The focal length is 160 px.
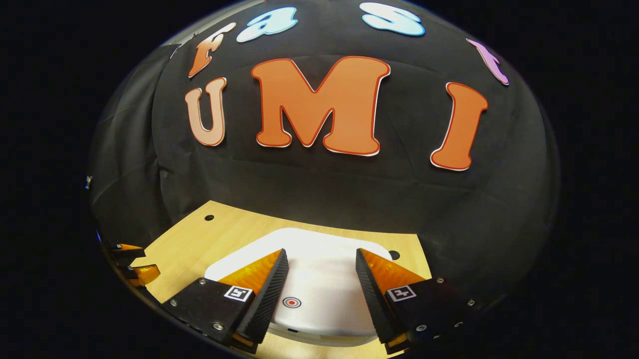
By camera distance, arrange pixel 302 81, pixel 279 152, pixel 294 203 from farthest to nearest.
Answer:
1. pixel 294 203
2. pixel 279 152
3. pixel 302 81

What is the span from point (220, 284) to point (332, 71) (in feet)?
1.484

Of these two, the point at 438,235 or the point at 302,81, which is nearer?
the point at 302,81

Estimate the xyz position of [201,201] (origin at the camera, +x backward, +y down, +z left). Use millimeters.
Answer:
(-732, 114, 690)

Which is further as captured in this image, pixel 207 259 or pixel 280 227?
pixel 280 227

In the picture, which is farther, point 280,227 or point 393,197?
point 280,227

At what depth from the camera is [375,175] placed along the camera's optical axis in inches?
17.63

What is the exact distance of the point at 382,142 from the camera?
0.384 meters

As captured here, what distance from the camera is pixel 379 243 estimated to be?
1.832ft

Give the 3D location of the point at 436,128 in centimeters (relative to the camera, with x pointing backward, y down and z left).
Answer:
(-31.7, -16.4, -30.3)

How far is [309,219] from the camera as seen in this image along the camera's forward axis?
633 mm

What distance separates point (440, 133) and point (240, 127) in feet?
1.977

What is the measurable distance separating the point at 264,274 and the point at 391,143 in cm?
41.3

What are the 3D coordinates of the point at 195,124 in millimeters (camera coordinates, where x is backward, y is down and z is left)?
(-486, -289, 540)

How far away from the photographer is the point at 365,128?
1.211 feet

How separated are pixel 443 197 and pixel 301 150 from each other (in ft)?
1.625

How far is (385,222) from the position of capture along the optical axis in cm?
55.3

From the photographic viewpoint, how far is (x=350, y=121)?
1.204 feet

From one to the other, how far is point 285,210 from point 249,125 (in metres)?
0.394

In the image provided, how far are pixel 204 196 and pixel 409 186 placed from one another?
99.5 cm

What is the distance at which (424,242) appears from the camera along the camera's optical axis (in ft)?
1.842

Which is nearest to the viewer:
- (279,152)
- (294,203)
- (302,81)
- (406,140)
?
(302,81)

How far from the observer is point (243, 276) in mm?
88
